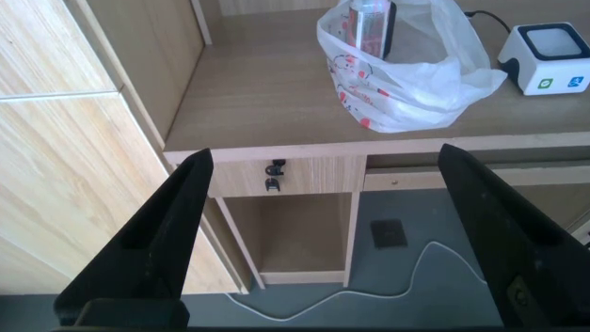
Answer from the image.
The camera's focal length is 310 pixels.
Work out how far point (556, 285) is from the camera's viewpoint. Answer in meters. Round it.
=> About 0.07 m
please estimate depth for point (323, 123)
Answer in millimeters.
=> About 473 mm
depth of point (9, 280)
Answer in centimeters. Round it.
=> About 82 cm
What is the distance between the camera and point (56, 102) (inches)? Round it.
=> About 15 in
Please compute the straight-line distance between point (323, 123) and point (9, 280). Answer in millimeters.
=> About 952 mm
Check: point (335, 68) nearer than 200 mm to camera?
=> Nope
